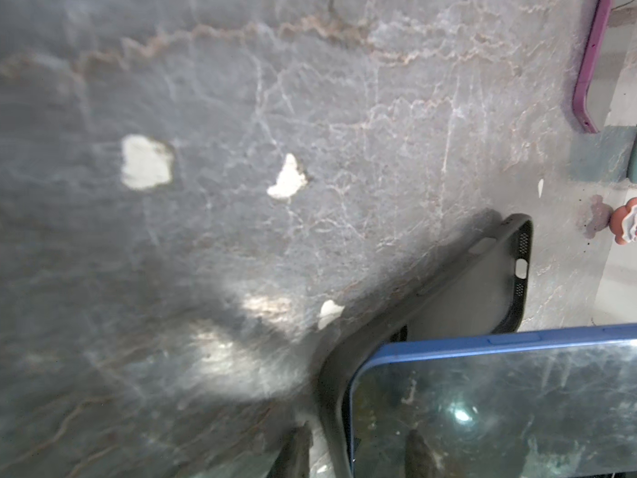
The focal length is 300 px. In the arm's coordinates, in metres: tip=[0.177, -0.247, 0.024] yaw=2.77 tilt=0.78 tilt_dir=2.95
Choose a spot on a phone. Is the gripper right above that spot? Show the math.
Phone: pixel (501, 405)
Going straight down, the gripper lands at: (343, 432)
Gap right in the image ≈ 0.045 m
Gap up in the image ≈ 0.001 m
Image right, in the arm's axes = (cos(yaw), sin(yaw)) = (cos(2.77), sin(2.77)) = (-0.932, 0.363)
Image up, in the arm's axes = (-sin(yaw), cos(yaw)) = (-0.363, -0.932)
Move = gap right * image right + gap up * image up = 0.045 * (-0.932, 0.363) + 0.001 * (-0.363, -0.932) = (-0.042, 0.015) m
Goal = tip + move = (0.177, -0.247) + (-0.042, 0.015) = (0.135, -0.232) m
Length of the move = sqrt((-0.042)^2 + 0.015^2) = 0.045 m
Lined up (within 0.02 m)? 0.045 >= 0.02, so no
